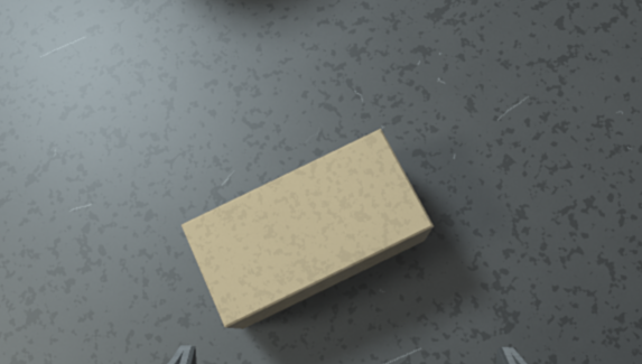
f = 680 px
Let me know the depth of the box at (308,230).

The camera is 11.1in from the box at (308,230).

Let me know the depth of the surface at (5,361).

The camera is 12.6in from the surface at (5,361).

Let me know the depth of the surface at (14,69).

The camera is 14.0in from the surface at (14,69).

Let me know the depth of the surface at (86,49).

The camera is 14.0in from the surface at (86,49).

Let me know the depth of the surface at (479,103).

The camera is 13.2in from the surface at (479,103).

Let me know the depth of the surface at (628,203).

The camera is 12.6in from the surface at (628,203).

